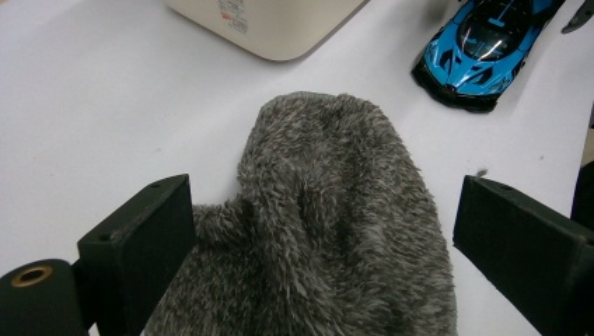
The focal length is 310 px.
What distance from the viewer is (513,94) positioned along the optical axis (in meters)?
0.23

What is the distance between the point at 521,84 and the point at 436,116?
8.2cm

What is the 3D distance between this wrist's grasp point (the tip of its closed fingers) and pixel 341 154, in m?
0.07

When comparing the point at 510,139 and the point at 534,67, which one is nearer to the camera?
the point at 510,139

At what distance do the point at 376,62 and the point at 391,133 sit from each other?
0.11m

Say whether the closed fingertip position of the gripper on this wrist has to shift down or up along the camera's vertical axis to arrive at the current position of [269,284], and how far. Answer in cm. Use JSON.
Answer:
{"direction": "down", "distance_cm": 3.4}

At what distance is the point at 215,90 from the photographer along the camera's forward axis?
0.790 feet

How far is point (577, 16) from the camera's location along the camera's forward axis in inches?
7.62

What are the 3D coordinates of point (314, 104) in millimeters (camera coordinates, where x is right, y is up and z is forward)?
(12, 43, 203)

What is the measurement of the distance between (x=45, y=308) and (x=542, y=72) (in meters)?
0.33

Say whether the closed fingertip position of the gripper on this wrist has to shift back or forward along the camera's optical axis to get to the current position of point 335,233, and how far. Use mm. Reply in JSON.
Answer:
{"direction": "forward", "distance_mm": 31}

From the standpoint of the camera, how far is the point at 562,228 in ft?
0.21

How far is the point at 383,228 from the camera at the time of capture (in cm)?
13.5

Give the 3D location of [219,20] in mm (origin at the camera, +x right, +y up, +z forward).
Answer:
(-62, 118, 242)

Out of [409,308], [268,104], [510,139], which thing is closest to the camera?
[409,308]

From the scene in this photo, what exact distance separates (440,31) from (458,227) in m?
0.20

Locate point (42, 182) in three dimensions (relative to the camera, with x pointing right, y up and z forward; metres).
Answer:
(-0.170, -0.010, 0.202)

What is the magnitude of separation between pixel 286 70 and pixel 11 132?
0.690 ft

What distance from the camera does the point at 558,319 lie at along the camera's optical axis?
0.214 feet

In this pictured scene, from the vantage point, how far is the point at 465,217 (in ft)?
0.31

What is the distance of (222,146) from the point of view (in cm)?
21.5

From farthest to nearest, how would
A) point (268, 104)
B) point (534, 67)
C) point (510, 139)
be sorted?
1. point (534, 67)
2. point (510, 139)
3. point (268, 104)

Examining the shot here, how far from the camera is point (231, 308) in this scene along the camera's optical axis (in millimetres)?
125

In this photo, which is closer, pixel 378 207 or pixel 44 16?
pixel 378 207

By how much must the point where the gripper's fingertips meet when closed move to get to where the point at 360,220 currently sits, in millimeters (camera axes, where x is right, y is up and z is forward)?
(19, -16, 22)

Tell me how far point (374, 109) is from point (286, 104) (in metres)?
0.05

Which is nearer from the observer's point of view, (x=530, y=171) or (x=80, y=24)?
(x=530, y=171)
